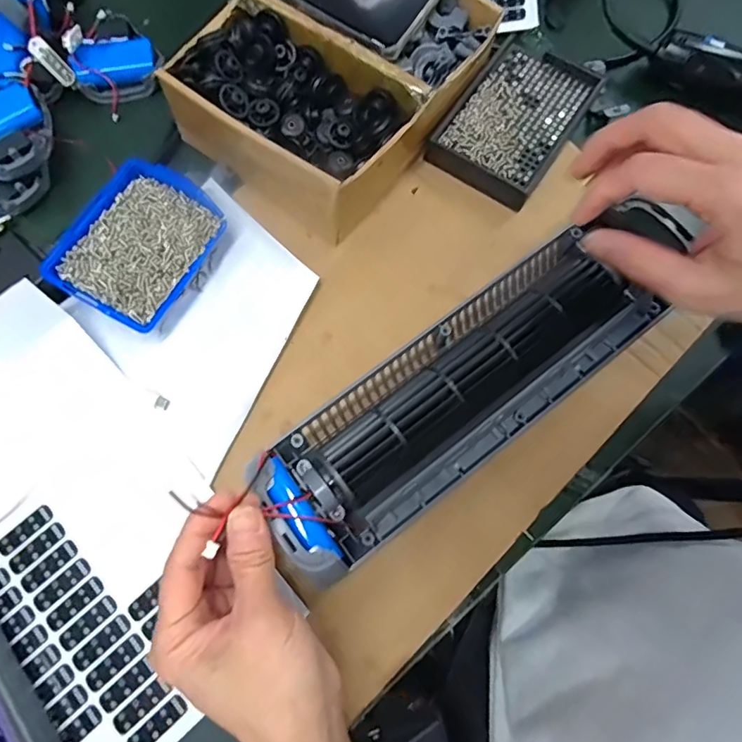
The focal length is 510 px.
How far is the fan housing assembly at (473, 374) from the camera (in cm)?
32.3
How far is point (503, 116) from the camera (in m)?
0.41
